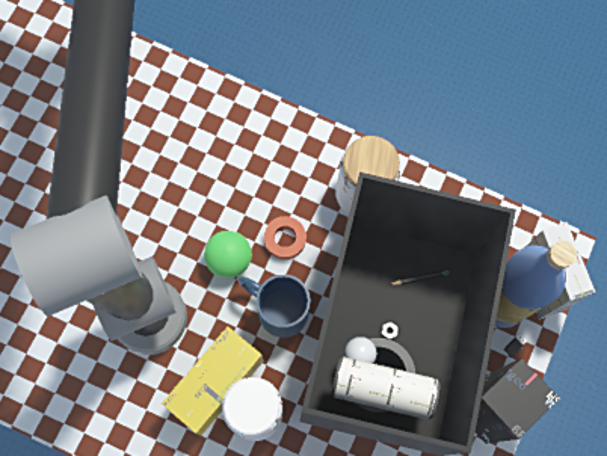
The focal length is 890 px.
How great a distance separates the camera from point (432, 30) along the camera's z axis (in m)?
2.406

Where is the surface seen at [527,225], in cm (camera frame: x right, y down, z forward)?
(33.5, -0.3, 131.4)

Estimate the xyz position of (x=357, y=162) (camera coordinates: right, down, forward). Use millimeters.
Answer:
(72, -88, 1186)

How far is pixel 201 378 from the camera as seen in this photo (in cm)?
117.2

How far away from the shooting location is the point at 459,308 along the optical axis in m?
1.277

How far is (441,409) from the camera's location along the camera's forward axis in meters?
1.239

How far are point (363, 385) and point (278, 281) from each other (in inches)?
7.52

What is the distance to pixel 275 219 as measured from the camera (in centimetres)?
129.1

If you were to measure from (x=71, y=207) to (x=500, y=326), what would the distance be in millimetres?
710

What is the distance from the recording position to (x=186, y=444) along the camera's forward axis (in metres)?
1.226

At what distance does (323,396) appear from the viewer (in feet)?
4.074

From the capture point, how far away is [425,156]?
2310 millimetres

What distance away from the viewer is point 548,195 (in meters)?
2.288

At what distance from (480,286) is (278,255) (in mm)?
292

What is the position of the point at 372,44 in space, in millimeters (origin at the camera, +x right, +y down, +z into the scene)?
(186, -495, 2392)
